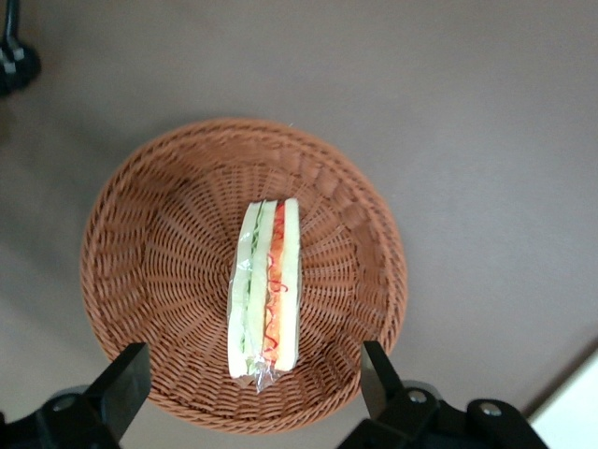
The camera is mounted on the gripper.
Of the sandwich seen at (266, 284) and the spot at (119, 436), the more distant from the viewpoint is the sandwich seen at (266, 284).
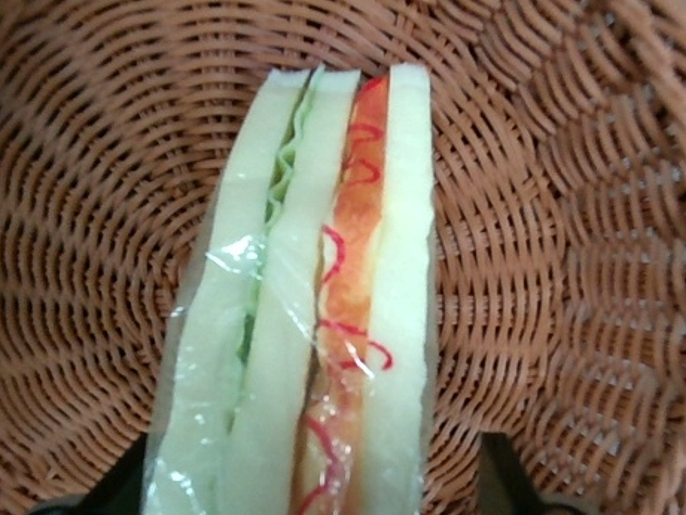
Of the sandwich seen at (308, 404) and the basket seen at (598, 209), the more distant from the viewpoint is the basket.
